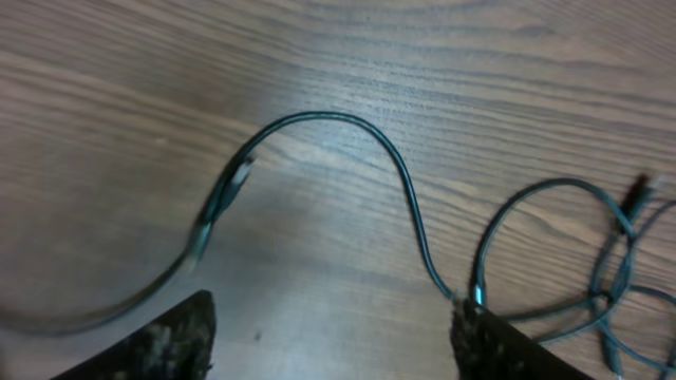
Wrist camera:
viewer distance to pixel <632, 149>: 26cm.
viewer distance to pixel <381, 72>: 21cm.
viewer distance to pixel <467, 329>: 9cm.
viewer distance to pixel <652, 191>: 26cm.
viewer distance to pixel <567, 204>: 25cm.
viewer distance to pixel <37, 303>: 19cm.
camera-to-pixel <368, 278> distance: 23cm.
